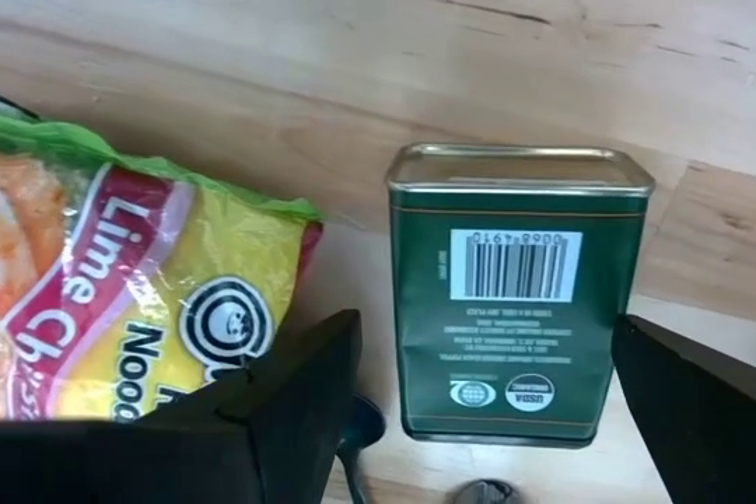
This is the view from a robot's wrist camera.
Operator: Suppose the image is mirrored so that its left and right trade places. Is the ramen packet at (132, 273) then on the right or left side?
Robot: Right.
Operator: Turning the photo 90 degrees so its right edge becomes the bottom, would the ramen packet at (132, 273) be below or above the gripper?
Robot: Above.
